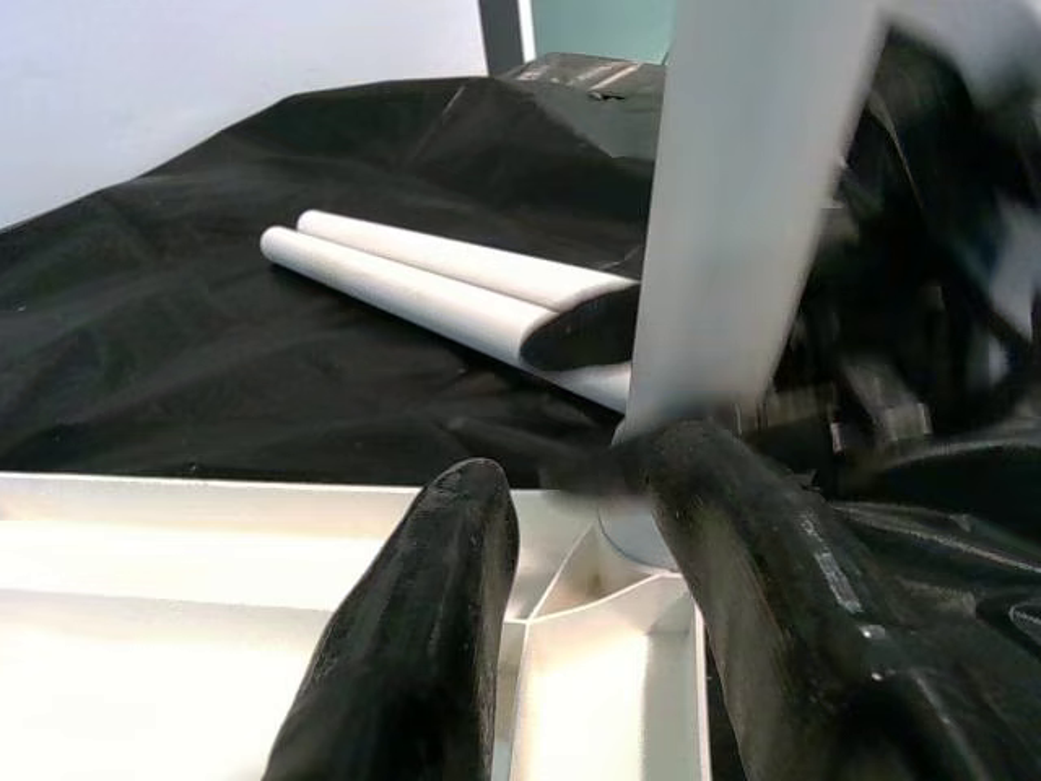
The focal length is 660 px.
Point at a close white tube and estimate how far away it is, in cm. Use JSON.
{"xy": [479, 318], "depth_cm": 32.2}
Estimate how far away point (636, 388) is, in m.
0.172
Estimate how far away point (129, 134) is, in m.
0.492
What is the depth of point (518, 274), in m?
0.339
